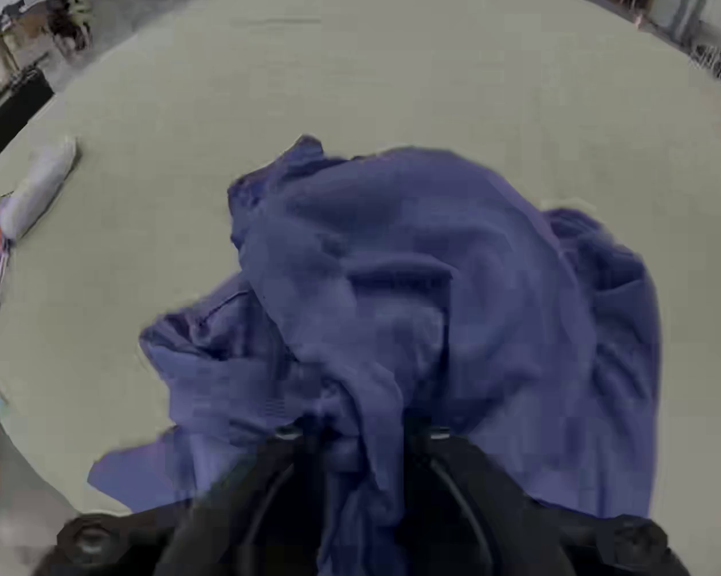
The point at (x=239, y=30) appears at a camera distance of 32.7 cm.
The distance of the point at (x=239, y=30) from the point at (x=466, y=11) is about 34.7 cm.
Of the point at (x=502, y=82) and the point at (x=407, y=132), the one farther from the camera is the point at (x=502, y=82).
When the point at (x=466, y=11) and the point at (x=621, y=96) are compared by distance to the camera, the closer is the point at (x=621, y=96).
